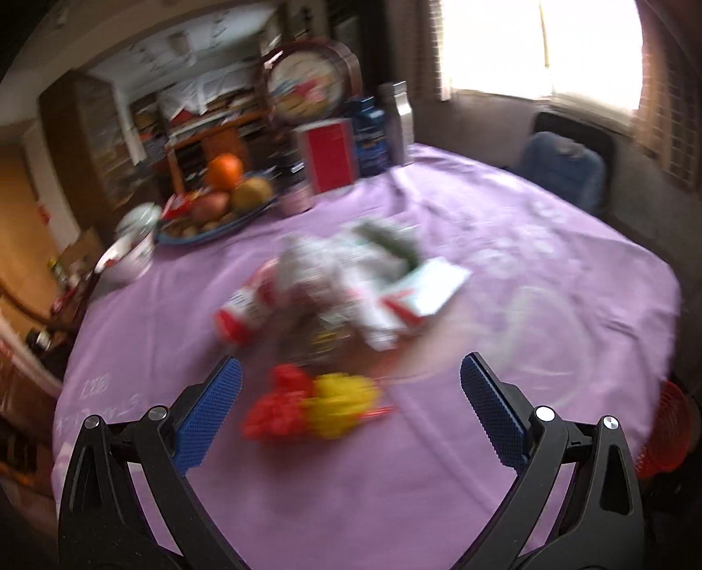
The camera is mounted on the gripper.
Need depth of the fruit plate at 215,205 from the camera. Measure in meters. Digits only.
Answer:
0.462
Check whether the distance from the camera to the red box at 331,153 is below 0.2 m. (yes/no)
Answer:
no
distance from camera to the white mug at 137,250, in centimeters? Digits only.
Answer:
38.2
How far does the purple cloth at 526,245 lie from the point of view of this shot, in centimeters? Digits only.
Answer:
31.9
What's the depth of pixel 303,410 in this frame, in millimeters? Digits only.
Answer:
169
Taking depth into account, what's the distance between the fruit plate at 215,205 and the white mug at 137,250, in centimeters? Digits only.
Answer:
17.8
